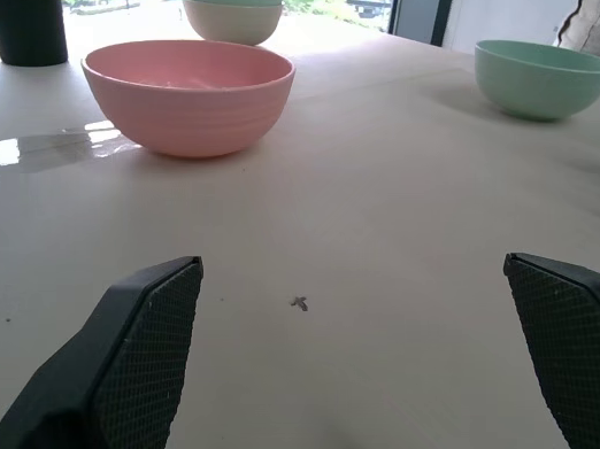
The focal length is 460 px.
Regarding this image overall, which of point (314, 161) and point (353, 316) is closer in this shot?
point (353, 316)

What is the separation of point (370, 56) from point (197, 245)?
0.49 metres

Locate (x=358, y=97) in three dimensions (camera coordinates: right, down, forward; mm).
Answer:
(57, -125, 449)

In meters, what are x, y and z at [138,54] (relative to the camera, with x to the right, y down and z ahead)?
(-0.109, -0.115, 0.314)

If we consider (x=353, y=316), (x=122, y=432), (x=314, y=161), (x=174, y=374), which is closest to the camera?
(x=122, y=432)

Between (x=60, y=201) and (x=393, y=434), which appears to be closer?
(x=393, y=434)

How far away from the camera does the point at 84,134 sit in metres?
0.32

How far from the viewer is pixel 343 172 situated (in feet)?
0.96

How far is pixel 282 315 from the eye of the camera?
17.7 cm

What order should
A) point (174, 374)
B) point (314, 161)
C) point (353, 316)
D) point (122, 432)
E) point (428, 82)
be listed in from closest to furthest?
point (122, 432)
point (174, 374)
point (353, 316)
point (314, 161)
point (428, 82)

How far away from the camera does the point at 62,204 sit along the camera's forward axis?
23.6 cm

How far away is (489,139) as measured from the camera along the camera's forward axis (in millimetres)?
368

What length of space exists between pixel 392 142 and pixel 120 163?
191 millimetres

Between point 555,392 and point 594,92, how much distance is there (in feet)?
1.32

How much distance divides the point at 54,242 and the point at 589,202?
0.982 ft

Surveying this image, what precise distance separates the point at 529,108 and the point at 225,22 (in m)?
0.34

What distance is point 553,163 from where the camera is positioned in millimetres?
331

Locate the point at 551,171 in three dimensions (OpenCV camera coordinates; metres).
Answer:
(0.177, -0.037, 0.317)

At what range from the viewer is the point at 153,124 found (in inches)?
9.96

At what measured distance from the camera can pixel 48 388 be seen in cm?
5.9

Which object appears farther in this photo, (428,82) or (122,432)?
(428,82)

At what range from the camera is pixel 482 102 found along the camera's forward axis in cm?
46.3

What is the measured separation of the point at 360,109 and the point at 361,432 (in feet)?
1.07
